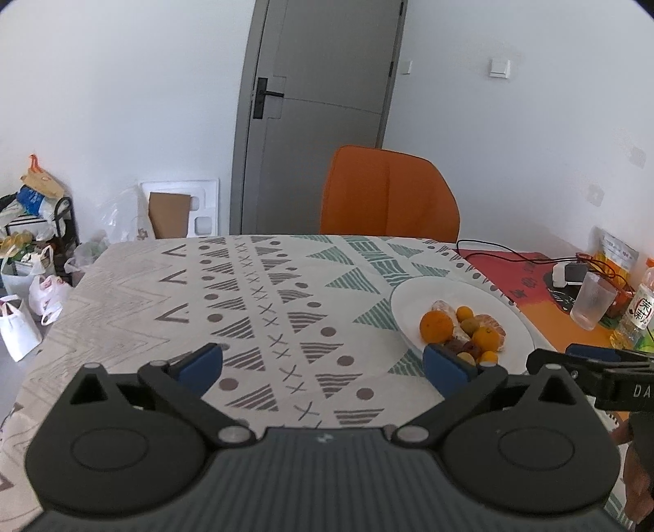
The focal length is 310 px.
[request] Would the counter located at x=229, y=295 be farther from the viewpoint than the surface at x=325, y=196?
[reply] no
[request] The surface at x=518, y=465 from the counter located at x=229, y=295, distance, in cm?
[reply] 37.5
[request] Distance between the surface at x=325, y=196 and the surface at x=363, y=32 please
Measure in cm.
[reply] 135.7
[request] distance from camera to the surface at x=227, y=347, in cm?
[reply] 29.9
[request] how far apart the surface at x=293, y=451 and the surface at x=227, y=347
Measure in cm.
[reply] 26.6
